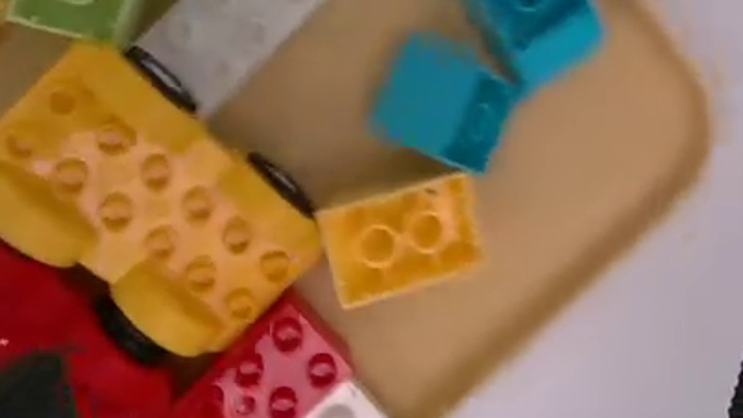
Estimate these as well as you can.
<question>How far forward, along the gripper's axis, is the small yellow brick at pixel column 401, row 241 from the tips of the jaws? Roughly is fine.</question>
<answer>12 cm ahead.</answer>
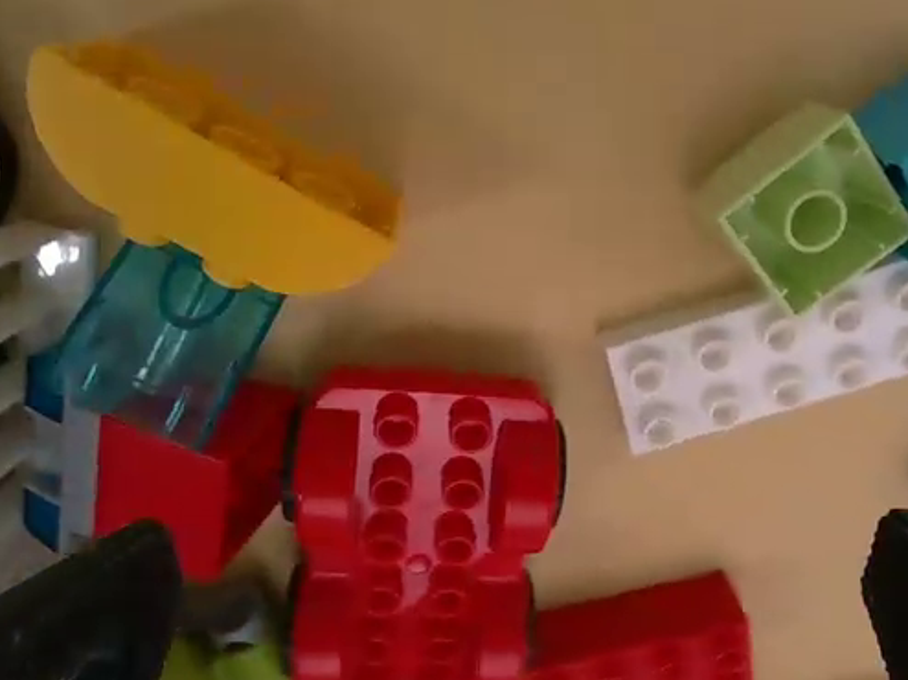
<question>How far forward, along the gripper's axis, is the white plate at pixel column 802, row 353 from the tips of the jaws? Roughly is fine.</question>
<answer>8 cm ahead.</answer>
